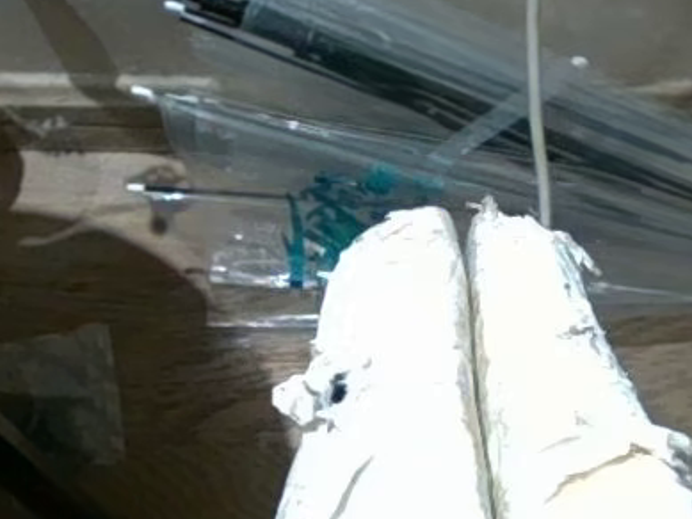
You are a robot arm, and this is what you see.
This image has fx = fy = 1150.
Input: Quick one: depth of the surface at (x=171, y=258)? Tell me briefly.
Output: Looks like 82.6 centimeters.
Input: What's the depth of the surface at (x=178, y=71) in this frame? Tell me briefly.
Output: Roughly 80.2 centimeters.
Input: Based on this photo, what's the distance between the surface at (x=171, y=258) and the surface at (x=128, y=479)? Tell me briefly.
Output: 16.1 centimeters
